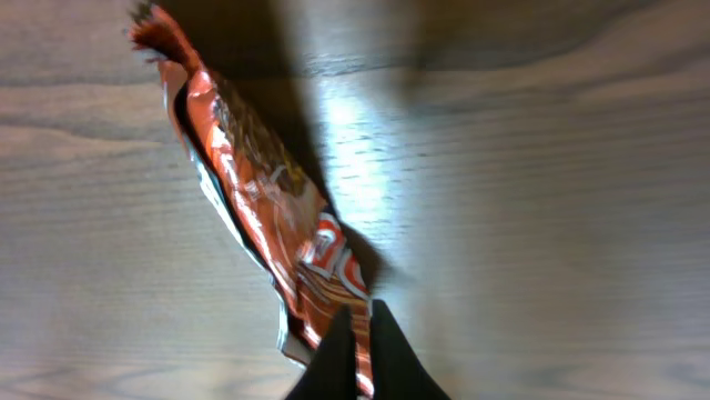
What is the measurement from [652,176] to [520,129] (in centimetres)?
5.4

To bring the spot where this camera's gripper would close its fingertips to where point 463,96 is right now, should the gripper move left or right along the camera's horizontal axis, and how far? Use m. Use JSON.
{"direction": "right", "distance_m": 0.034}

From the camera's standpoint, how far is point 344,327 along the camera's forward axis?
77 mm

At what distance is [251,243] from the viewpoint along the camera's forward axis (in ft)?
0.367

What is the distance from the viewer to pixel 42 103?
119 millimetres

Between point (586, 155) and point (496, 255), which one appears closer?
point (586, 155)

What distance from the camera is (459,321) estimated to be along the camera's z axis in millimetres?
196

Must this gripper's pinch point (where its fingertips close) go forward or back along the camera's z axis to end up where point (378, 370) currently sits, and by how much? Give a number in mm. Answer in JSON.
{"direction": "back", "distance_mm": 36}

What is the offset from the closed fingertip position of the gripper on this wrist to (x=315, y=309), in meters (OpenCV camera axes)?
(-0.013, 0.005, 0.035)

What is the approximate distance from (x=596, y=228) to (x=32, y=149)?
0.718 ft

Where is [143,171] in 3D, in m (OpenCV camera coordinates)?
(-0.079, -0.010, 0.136)

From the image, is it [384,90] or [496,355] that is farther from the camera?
[496,355]

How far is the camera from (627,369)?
0.736 ft

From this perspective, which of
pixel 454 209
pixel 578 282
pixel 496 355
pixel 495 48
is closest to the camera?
pixel 495 48

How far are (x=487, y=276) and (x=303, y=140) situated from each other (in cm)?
10.8

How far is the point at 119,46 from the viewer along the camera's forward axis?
0.342 feet

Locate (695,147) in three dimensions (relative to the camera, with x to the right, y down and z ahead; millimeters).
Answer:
(112, -17, 117)

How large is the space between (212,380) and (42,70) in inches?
9.54

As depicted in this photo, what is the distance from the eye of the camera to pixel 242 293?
0.190m

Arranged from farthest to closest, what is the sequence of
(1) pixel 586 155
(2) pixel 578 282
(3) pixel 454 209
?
(2) pixel 578 282, (3) pixel 454 209, (1) pixel 586 155

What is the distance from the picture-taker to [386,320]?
84 mm

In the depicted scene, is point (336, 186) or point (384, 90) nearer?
point (384, 90)

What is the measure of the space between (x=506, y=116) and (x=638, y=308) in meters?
0.143

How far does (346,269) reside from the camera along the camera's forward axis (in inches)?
5.78

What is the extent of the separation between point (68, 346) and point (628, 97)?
338 millimetres

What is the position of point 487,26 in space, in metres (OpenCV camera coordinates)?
(0.036, -0.046, 0.096)

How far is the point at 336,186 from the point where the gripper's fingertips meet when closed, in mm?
57
